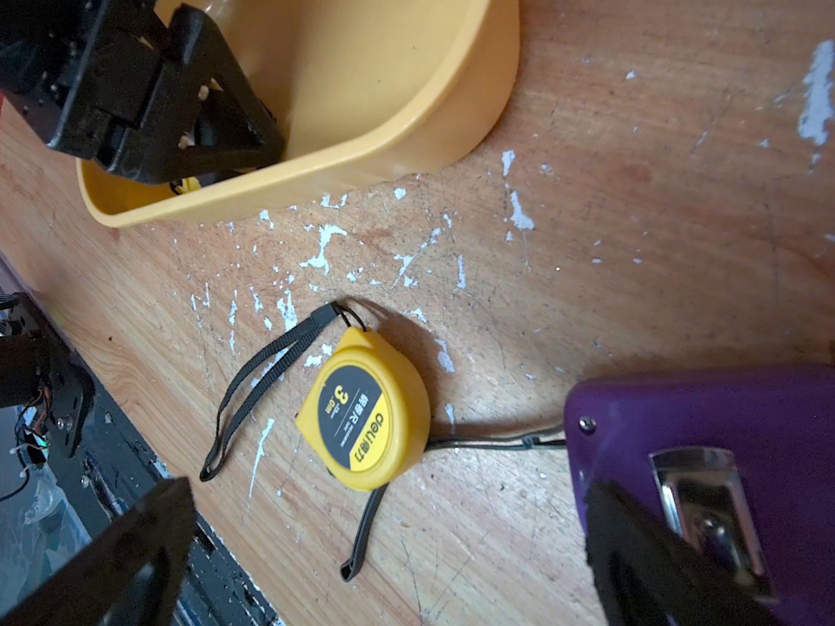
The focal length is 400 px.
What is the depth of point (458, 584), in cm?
16.9
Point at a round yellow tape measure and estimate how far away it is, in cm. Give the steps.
Location: (365, 412)
Edge pixels: (331, 472), (407, 359)
Span in the image = sqrt((407 - 331)**2 + (472 - 359)**2) = 136 px
True span ~ 5.6 cm
Depth = focal length * true span / span in the image = 400 * 5.6 / 136 = 16.5 cm
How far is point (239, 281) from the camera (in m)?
0.250
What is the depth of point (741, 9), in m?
0.126
